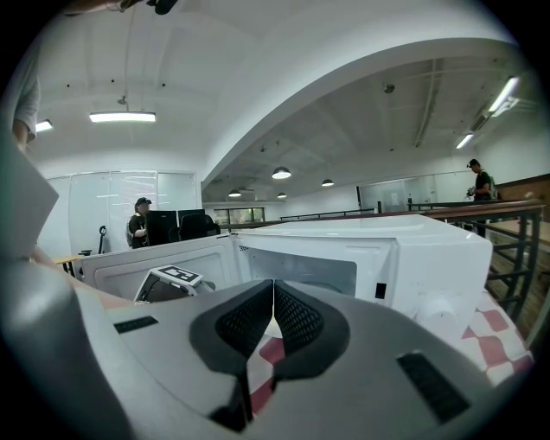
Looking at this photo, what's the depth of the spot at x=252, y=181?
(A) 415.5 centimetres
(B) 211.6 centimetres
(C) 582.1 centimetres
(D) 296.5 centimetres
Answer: C
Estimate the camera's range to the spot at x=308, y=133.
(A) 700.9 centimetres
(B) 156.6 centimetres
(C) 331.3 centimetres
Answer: C
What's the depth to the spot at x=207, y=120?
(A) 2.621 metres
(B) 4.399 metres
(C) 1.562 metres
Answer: A
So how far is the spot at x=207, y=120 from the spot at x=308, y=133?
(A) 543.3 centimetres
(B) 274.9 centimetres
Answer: B
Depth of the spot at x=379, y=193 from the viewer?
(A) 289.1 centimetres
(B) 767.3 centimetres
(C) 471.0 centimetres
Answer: C
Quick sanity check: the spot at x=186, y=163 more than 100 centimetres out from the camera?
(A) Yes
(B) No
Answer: A
